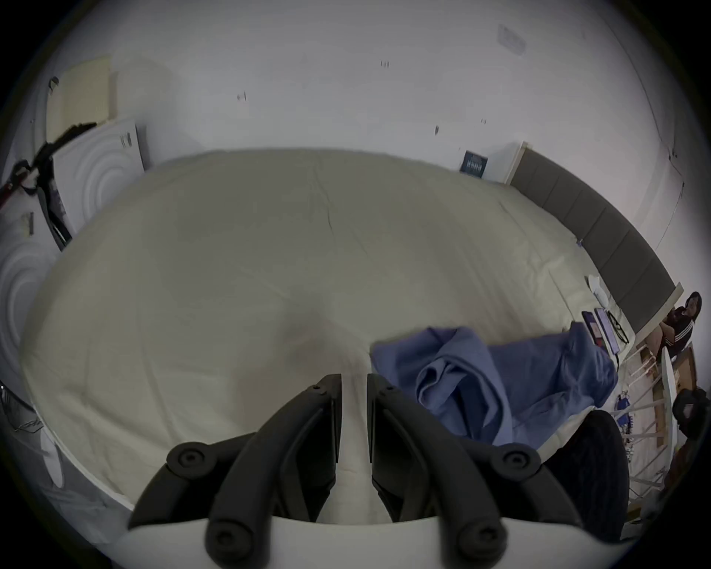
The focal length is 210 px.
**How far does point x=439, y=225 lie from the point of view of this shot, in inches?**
17 in

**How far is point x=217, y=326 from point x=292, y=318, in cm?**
9 cm

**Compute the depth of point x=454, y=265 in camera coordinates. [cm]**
34 cm

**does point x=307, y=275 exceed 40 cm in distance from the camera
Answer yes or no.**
No

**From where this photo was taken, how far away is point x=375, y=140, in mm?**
880 mm

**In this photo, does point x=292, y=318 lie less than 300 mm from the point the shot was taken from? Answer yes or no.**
Yes

